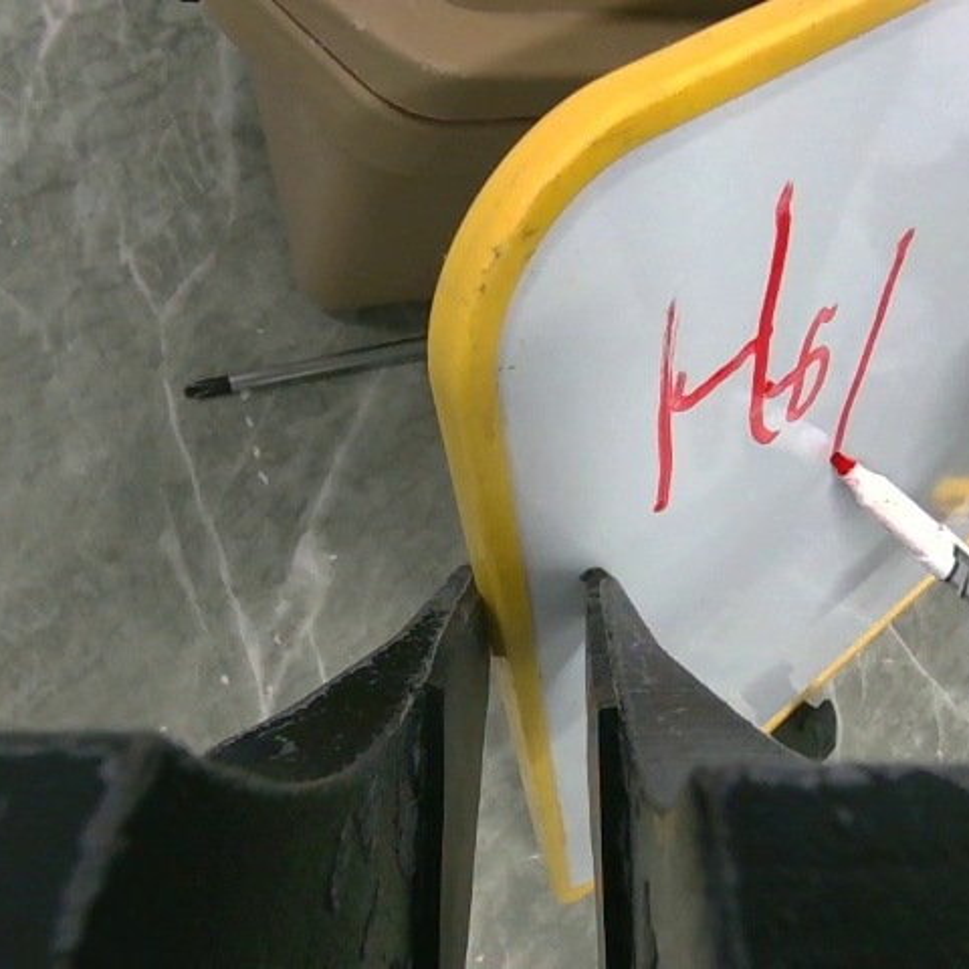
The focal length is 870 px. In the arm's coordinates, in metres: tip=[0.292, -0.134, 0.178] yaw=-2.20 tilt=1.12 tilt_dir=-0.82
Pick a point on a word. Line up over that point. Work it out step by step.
Word: pixel (802, 384)
Going straight down, the gripper lands at: (541, 591)
Offset right in the image ≈ 0.041 m
Offset up in the image ≈ 0.037 m
Image right, in the arm's axes = (cos(yaw), sin(yaw)) = (cos(-2.20), sin(-2.20)) = (-0.589, -0.808)
Image up, in the arm's axes = (-sin(yaw), cos(yaw)) = (0.808, -0.589)
Move = offset right × image right + offset up × image up = 0.041 × (-0.589, -0.808) + 0.037 × (0.808, -0.589) = (0.006, -0.055) m
Target = tip + move = (0.292, -0.134) + (0.006, -0.055) = (0.298, -0.189) m
Distance to move = √(0.006² + (-0.055)²) = 0.055 m
Already lined up (within 0.02 m)? 0.055 ≥ 0.02, so no
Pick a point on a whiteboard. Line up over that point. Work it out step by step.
Whiteboard: pixel (967, 192)
Going straight down, the gripper lands at: (541, 591)
Offset right in the image ≈ 0.063 m
Offset up in the image ≈ 0.070 m
Image right, in the arm's axes = (cos(yaw), sin(yaw)) = (cos(-2.20), sin(-2.20)) = (-0.589, -0.808)
Image up, in the arm's axes = (-sin(yaw), cos(yaw)) = (0.808, -0.589)
Move = offset right × image right + offset up × image up = 0.063 × (-0.589, -0.808) + 0.070 × (0.808, -0.589) = (0.019, -0.092) m
Target = tip + move = (0.292, -0.134) + (0.019, -0.092) = (0.311, -0.226) m
Distance to move = √(0.019² + (-0.092)²) = 0.094 m
Already lined up (within 0.02 m)? 0.094 ≥ 0.02, so no
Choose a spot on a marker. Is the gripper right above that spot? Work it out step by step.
Marker: pixel (927, 535)
Going straight down, the gripper lands at: (541, 591)
Offset right in the image ≈ 0.096 m
Offset up in the image ≈ 0.018 m
Image right, in the arm's axes = (cos(yaw), sin(yaw)) = (cos(-2.20), sin(-2.20)) = (-0.589, -0.808)
Image up, in the arm's axes = (-sin(yaw), cos(yaw)) = (0.808, -0.589)
Move = offset right × image right + offset up × image up = 0.096 × (-0.589, -0.808) + 0.018 × (0.808, -0.589) = (-0.042, -0.088) m
Target = tip + move = (0.292, -0.134) + (-0.042, -0.088) = (0.250, -0.222) m
Distance to move = √((-0.042)² + (-0.088)²) = 0.098 m
Lined up (within 0.02 m)? 0.098 ≥ 0.02, so no
